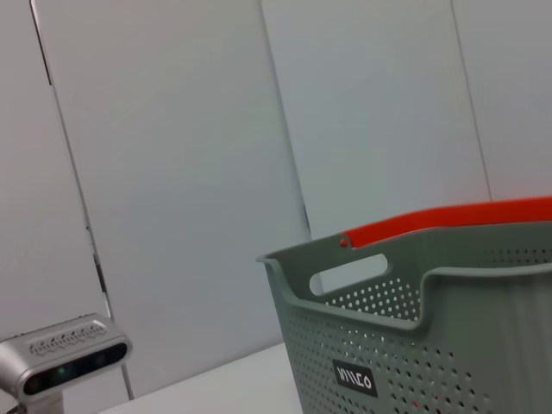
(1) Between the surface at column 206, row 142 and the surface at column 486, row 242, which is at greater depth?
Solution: The surface at column 206, row 142.
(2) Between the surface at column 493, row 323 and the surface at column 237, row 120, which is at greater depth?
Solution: The surface at column 237, row 120.
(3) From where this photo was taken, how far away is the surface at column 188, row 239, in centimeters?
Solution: 85.4 cm.
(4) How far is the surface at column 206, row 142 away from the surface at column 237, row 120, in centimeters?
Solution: 7.0 cm.
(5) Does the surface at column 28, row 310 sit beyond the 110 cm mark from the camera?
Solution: No.
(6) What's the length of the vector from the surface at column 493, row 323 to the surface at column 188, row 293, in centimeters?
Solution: 63.4 cm.
